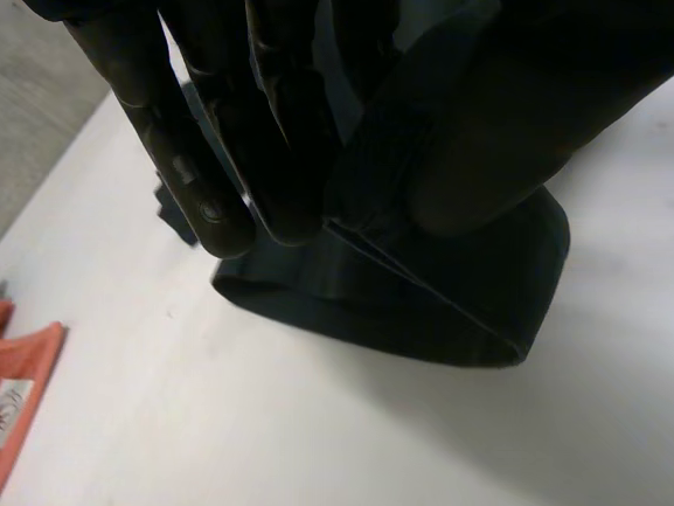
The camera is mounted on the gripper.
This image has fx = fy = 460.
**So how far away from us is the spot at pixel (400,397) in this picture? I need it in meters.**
0.182 meters

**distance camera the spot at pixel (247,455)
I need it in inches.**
8.4 inches

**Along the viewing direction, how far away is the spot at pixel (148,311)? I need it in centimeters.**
32.7 centimeters

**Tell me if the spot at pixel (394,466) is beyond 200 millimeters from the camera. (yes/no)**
no

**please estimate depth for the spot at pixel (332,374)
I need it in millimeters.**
207 millimeters

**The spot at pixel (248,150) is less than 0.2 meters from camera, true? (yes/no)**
yes

